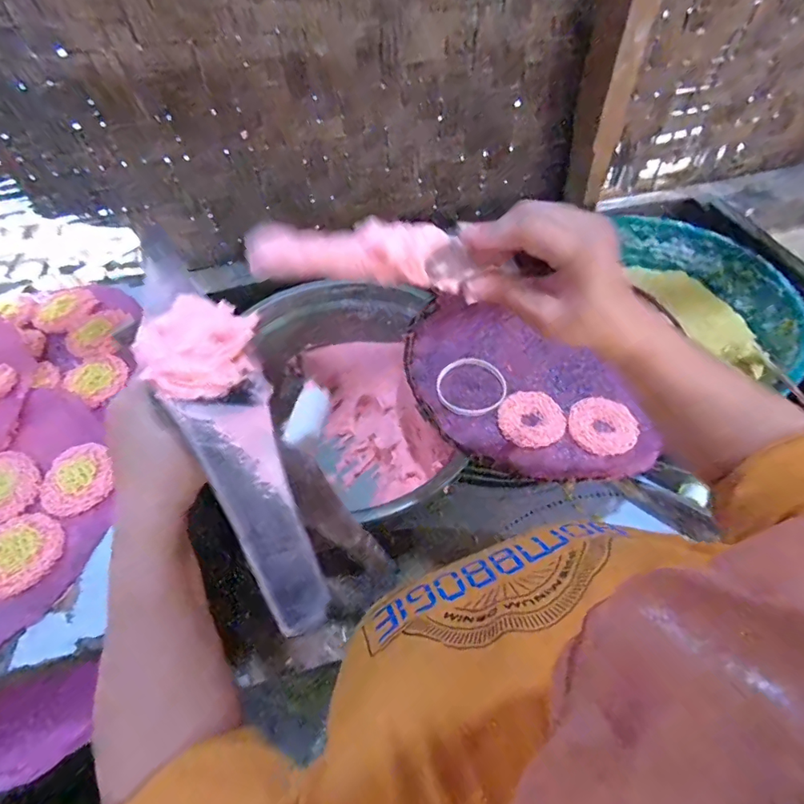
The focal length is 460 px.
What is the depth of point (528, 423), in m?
0.576
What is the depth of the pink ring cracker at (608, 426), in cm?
56.4
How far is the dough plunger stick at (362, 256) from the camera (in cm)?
26.4
